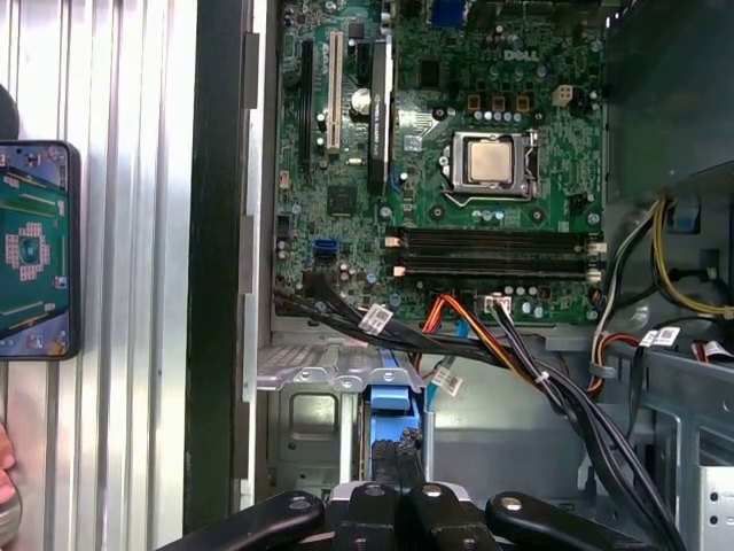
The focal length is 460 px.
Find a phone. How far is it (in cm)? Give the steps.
Location: (39, 171)
Edge pixels: (40, 141), (40, 358)
Size in the image = 358 - 141 = 217 px
Real size ≈ 16.3 cm
Distance = focal length × real size / size in the image = 460 × 16.3 / 217 = 34.6 cm
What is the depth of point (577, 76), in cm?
34.1
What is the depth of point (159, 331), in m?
0.351
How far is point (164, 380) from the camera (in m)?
0.351
